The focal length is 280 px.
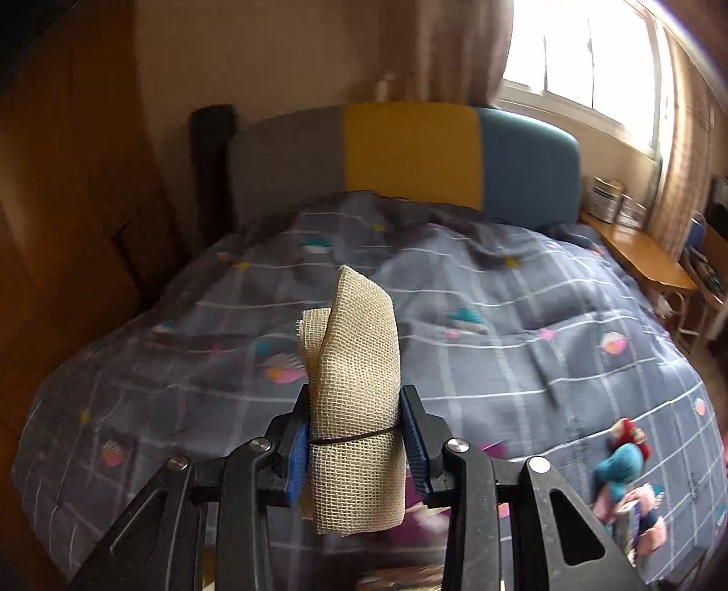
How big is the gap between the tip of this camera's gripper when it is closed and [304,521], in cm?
24.2

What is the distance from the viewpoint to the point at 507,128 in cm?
57.5

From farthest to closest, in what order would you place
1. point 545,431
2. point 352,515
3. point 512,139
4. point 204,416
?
point 512,139 > point 204,416 > point 545,431 > point 352,515

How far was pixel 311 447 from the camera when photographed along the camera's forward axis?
9.1 cm

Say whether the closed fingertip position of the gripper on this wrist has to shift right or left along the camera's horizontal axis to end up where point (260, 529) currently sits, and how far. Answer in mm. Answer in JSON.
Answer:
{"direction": "left", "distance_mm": 20}

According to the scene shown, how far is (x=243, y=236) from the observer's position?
0.758 meters

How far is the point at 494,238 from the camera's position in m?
0.627

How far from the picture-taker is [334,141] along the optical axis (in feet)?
2.176

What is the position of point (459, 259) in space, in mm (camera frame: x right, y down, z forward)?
(226, -127, 582)

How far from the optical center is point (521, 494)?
0.054m

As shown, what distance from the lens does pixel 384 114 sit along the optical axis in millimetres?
616

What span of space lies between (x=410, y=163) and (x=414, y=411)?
0.740 m

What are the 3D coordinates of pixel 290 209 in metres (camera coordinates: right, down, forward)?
(-0.198, -0.318, 0.767)

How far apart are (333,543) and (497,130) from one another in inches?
37.17

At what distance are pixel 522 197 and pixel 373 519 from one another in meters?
0.864

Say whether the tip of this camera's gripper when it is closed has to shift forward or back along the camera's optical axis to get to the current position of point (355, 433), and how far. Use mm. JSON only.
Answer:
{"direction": "back", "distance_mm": 38}

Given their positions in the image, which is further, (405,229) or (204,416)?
(405,229)

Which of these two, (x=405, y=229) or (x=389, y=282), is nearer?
(x=389, y=282)

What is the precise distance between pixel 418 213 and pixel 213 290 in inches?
21.12

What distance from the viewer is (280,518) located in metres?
0.258

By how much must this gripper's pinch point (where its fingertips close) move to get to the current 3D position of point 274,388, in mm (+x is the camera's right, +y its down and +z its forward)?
(-123, 72, 266)

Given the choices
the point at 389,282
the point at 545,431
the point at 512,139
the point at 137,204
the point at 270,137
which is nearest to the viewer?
the point at 545,431

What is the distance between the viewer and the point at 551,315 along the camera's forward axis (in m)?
0.441

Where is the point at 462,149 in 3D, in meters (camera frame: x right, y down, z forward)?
(0.290, -0.461, 0.628)

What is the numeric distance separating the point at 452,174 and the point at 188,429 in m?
0.829

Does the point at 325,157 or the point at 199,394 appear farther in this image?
the point at 325,157

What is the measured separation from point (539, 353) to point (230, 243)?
0.810 metres
